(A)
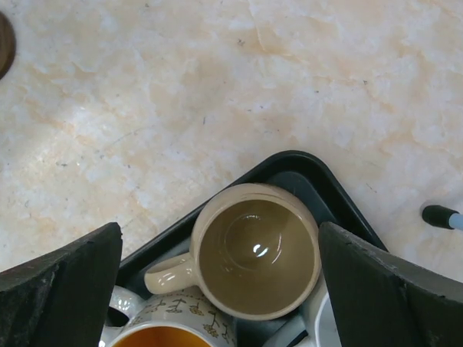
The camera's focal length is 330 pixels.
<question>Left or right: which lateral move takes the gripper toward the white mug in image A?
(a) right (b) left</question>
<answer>(a)</answer>
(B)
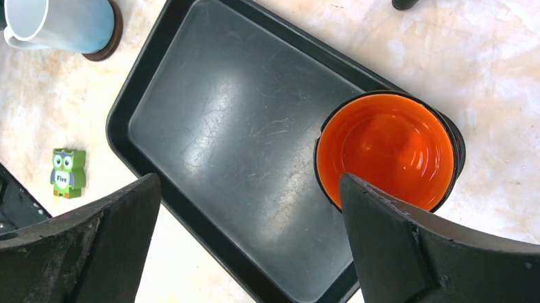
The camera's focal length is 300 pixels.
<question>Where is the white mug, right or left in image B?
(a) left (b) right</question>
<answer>(a)</answer>
